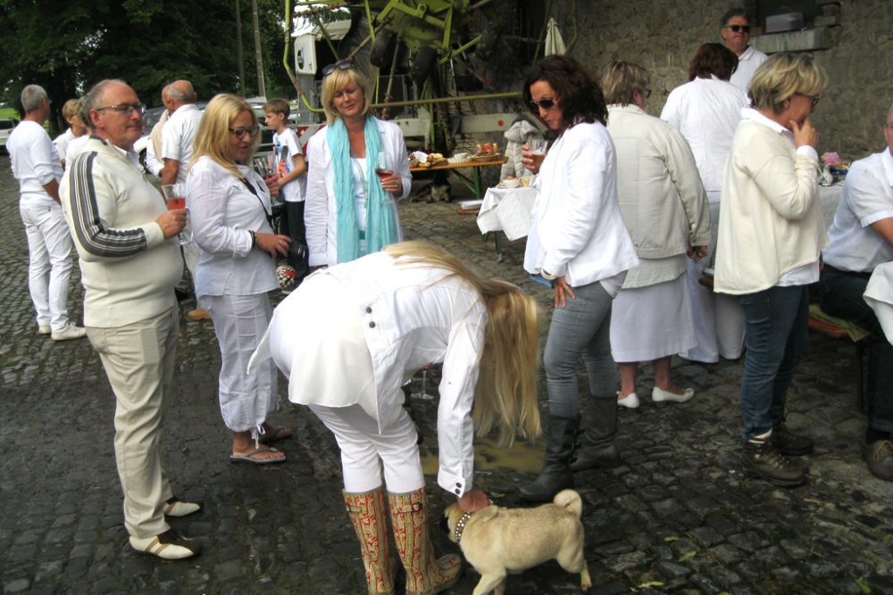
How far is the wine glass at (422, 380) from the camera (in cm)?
515.2
